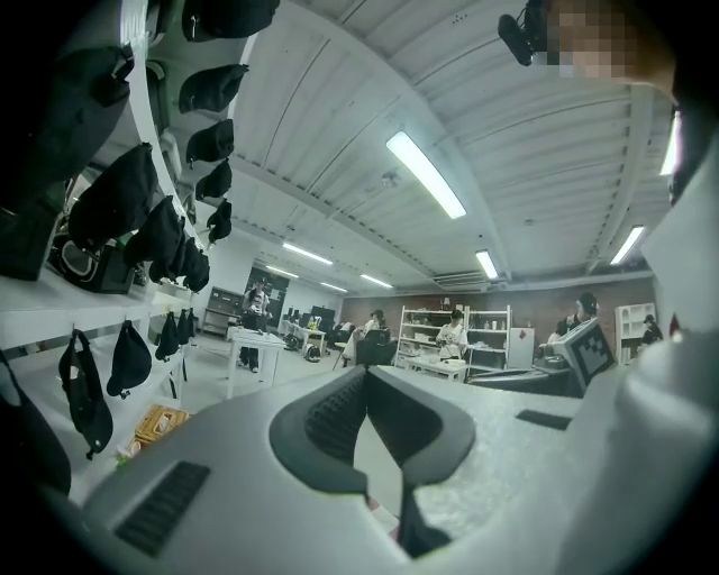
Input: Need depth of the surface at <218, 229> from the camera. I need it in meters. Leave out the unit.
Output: 1.084
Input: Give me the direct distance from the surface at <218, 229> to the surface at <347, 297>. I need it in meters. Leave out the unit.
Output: 4.329
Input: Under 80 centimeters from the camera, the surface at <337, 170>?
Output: no
